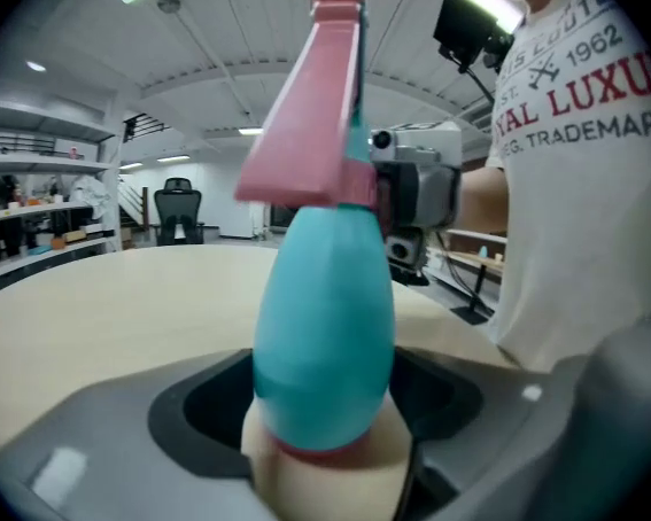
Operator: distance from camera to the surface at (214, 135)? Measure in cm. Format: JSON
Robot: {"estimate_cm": 311.1}
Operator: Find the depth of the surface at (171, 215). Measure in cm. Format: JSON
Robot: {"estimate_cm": 142.1}
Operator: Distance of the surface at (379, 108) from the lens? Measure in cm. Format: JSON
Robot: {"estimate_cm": 230.1}
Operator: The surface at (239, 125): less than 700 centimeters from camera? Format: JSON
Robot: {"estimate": true}
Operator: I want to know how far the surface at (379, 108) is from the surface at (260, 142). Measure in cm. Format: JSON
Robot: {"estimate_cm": 345.7}
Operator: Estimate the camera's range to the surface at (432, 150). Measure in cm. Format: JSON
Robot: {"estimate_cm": 12.5}
